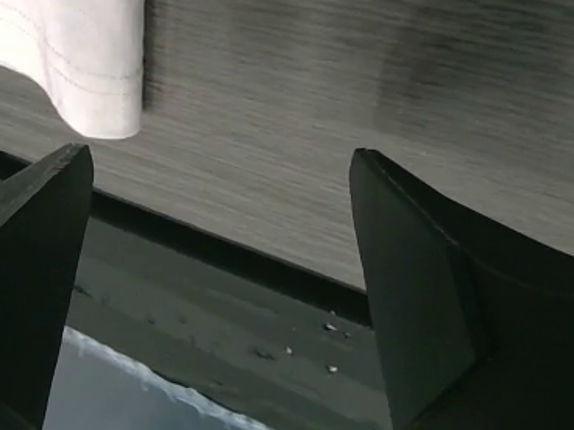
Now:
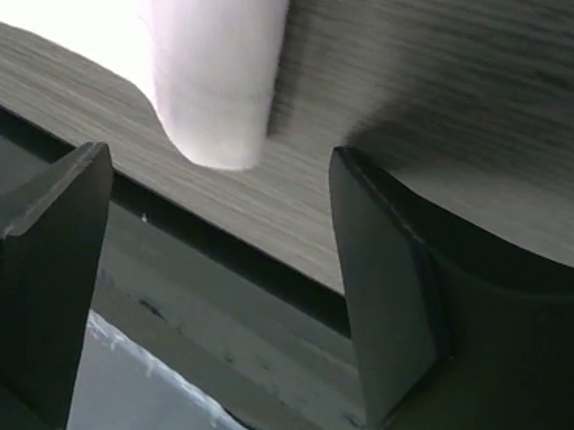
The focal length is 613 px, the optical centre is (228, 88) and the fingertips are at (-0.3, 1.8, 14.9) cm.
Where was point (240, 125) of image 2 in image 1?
[118, 100]
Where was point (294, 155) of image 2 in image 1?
[174, 124]
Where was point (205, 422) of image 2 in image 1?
[137, 388]
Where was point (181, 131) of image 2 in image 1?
[71, 113]
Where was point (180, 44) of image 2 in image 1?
[62, 39]
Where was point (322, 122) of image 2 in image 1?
[193, 94]
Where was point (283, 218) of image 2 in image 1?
[177, 183]
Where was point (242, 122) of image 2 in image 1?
[120, 98]
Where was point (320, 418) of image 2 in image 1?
[230, 355]
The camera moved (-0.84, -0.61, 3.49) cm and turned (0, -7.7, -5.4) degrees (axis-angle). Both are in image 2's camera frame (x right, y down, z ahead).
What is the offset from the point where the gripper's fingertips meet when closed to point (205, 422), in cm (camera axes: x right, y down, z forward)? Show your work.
Same point in image 1: (137, 388)
Lens distortion: small
Corrected for the turn = (137, 388) rotated by (0, 7.7, 5.4) degrees = (193, 378)
Parallax in y = 378 − 422 = -44 px
Pixels from centre = 378 − 88 = 290 px
Depth = (focal length × move down − pixels from centre × move ahead) / parallax = (613 × (-0.61) − 290 × 3.49) / (-44) = (-373.93 − 1012.1) / (-44) = -1386.03 / (-44) = 31.5 cm
Right of the camera ≈ -1.2 cm
Down from the camera ≈ 17.5 cm
From the fingertips = (right, down, depth) − fingertips = (-1.2, 17.5, 31.5) − (-0.3, 1.8, 14.9) = (-0.9, 15.7, 16.6) cm
Would the fingertips close on that exact spot? no
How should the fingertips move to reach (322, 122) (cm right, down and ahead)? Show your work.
Same point in image 1: (193, 94)
Lens distortion: small
Corrected for the turn = (193, 94) rotated by (0, 7.7, 5.4) degrees = (275, 95)
Parallax in x = 275 − 322 = -47 px
Pixels from centre = 275 − 228 = 47 px
Depth = (focal length × move right − pixels from centre × move ahead) / parallax = (613 × (-0.84) − 47 × 3.49) / (-47) = (-514.92 − 164.03) / (-47) = -678.95 / (-47) = 14.4 cm
Right of the camera = (x − centre x) × depth / focal length = (322 − 228) × 14.4 / 613 = 2.2 cm
Down from the camera = (y − centre y) × depth / focal length = (122 − 88) × 14.4 / 613 = 0.8 cm
From the fingertips = (right, down, depth) − fingertips = (2.2, 0.8, 14.4) − (-0.3, 1.8, 14.9) = (2.5, -1.0, -0.5) cm
Would the fingertips close on that exact spot? maybe
